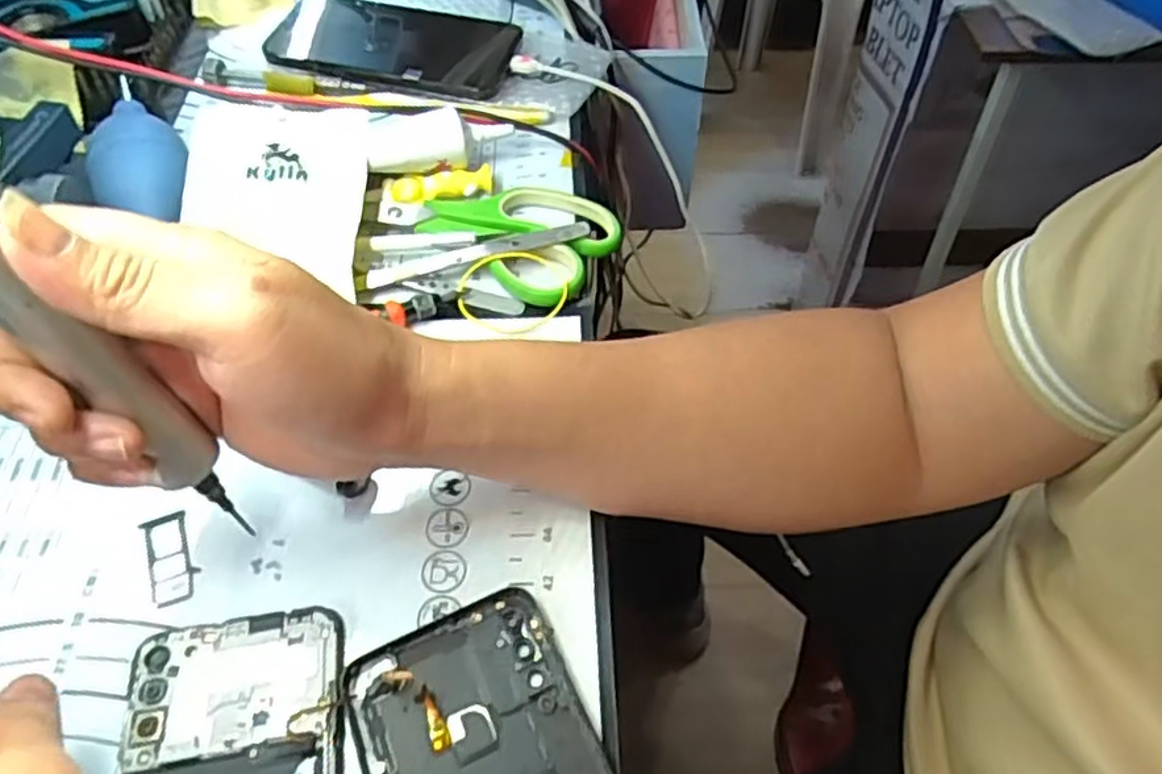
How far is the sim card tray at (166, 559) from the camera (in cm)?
30.5
